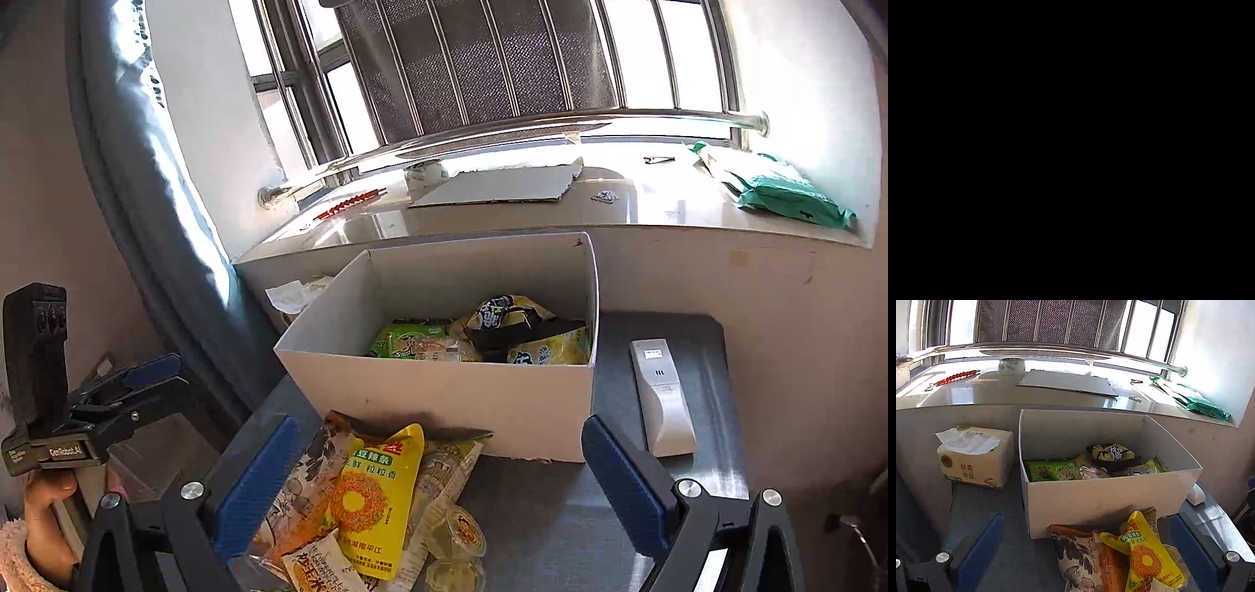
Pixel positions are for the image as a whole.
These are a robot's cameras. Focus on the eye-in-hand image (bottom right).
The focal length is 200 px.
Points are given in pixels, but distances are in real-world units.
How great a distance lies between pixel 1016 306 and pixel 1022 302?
0.023m

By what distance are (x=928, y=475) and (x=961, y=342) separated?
0.566m

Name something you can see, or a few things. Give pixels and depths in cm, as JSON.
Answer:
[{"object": "tissue box", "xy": [976, 459], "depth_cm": 31.0}, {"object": "tape roll", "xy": [1010, 365], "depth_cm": 59.4}, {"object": "large illustrated bag", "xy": [1086, 582], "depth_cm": 18.9}, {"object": "yellow pouch", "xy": [1141, 556], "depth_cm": 20.3}, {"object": "white cardboard box", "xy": [1109, 501], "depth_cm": 26.3}, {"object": "cardboard sheet", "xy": [1066, 383], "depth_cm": 56.3}]

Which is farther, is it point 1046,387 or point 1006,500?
point 1046,387

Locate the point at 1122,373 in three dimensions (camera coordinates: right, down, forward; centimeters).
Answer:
(22.2, -35.1, 90.0)

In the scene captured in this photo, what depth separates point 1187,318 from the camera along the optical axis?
2.608ft

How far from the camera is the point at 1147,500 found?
0.290 metres

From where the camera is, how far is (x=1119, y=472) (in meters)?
0.392

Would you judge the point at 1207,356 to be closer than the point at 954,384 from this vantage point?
No

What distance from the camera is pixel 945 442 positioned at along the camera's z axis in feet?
0.948

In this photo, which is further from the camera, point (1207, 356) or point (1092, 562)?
point (1207, 356)

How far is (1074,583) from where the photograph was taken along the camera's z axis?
0.615 ft

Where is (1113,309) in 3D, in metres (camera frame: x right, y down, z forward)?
(0.148, -0.579, 0.693)

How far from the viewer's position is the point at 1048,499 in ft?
0.769

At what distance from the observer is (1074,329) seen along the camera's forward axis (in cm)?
72.8

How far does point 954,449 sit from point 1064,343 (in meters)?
0.648

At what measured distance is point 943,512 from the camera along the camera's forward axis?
52.2cm

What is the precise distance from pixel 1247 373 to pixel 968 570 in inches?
35.12
